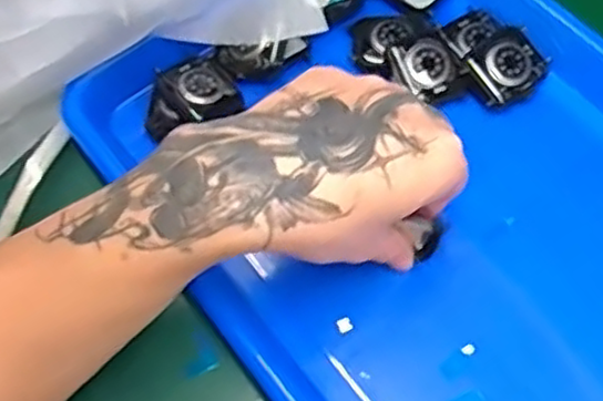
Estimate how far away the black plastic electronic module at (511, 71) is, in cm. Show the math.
Edge pixels: (476, 92), (533, 44)
Real size ≈ 4.1 cm
Size in pixels = sqrt((533 - 476)^2 + (92 - 44)^2) = 75 px
Focal length ≈ 770 px
Depth = focal length * real size / size in pixels = 770 * 4.1 / 75 = 42.1 cm
